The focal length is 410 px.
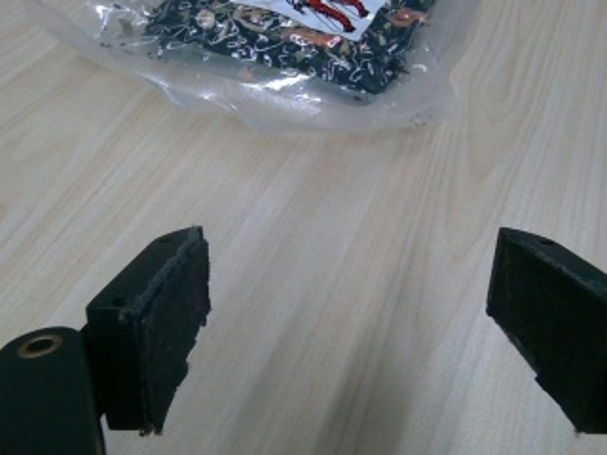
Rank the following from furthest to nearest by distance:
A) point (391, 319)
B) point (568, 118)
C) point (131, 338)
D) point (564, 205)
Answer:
point (568, 118) → point (564, 205) → point (391, 319) → point (131, 338)

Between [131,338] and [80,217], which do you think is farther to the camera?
[80,217]

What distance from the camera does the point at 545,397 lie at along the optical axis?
130mm

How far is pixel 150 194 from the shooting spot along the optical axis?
0.17 m

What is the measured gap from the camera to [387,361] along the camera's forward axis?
0.14 metres

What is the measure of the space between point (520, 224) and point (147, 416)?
15.2 centimetres

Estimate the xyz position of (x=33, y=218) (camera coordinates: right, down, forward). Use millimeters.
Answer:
(-105, -3, 162)

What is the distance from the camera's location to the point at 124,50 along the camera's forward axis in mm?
215

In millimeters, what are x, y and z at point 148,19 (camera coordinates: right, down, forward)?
(-83, -112, 223)

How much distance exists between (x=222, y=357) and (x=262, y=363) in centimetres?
1.3

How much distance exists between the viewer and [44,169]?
174 millimetres

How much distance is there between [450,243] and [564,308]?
8.5 cm

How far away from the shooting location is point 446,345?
138 millimetres

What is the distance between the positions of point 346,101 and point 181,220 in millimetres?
96

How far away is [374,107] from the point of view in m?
0.20

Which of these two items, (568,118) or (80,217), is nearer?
(80,217)

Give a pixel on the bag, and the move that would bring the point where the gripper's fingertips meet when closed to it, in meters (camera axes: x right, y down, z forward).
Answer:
[291, 48], offset (-0.018, -0.096, 0.089)

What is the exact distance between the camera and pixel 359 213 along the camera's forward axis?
6.52 inches
